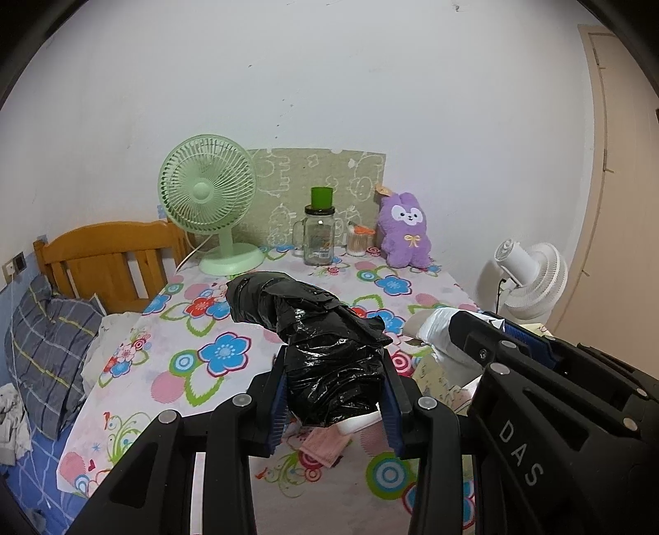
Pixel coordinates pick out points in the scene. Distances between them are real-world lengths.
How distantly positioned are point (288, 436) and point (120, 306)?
920mm

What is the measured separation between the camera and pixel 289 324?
0.10 m

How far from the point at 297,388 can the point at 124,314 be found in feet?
2.30

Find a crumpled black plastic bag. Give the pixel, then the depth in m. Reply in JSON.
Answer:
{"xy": [316, 337], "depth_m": 0.099}

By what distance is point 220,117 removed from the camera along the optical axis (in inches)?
20.72

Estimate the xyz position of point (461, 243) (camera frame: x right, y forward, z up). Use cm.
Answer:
(44.3, 78.8, 15.2)

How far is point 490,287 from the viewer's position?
89.4 centimetres

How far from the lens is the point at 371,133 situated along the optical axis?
599 millimetres

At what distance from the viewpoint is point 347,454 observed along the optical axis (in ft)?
0.75

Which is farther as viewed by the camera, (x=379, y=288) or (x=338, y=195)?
(x=338, y=195)

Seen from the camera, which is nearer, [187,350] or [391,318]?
[187,350]

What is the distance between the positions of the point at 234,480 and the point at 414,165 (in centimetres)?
77.3

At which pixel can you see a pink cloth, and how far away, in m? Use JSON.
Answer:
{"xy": [325, 446], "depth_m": 0.232}

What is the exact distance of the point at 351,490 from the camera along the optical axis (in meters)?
0.19

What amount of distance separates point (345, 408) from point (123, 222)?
2.933 feet

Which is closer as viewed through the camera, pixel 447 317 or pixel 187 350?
pixel 447 317

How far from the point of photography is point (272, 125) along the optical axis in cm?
56.1

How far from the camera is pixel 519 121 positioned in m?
0.56

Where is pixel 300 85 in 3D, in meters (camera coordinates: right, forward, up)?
(-0.086, 0.509, 0.535)
